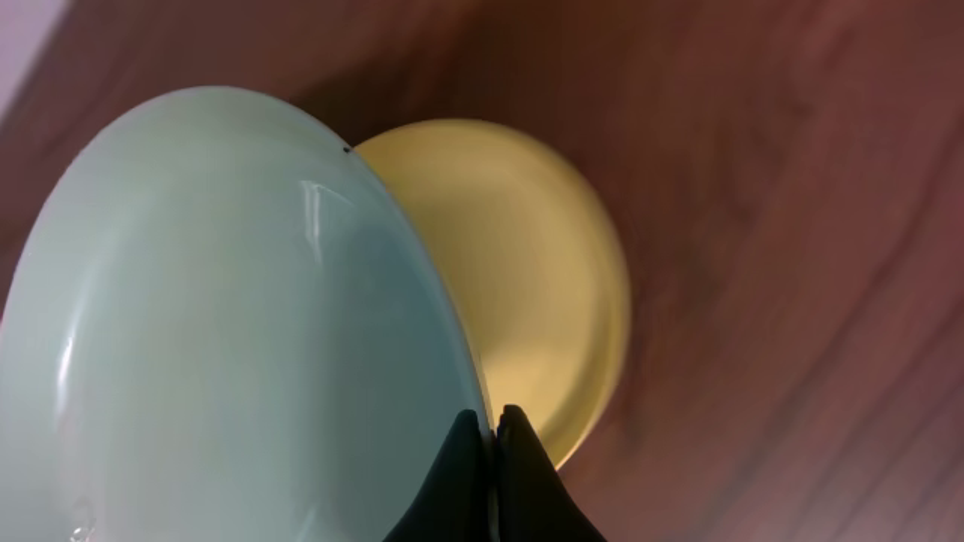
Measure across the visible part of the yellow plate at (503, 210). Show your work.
Physical size ≈ 15.3 cm
Edge pixels: (450, 121), (599, 414)
Size in pixels = √((599 − 450)² + (414 − 121)²) = 329 px
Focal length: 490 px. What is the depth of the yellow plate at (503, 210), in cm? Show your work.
Depth = focal length × physical size / size in pixels = 490 × 15.3 / 329 = 22.8 cm
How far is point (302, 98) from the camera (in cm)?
28.9
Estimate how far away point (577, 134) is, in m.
0.235
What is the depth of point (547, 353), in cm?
21.8
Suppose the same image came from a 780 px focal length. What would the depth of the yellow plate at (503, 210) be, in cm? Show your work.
Depth = focal length × physical size / size in pixels = 780 × 15.3 / 329 = 36.3 cm
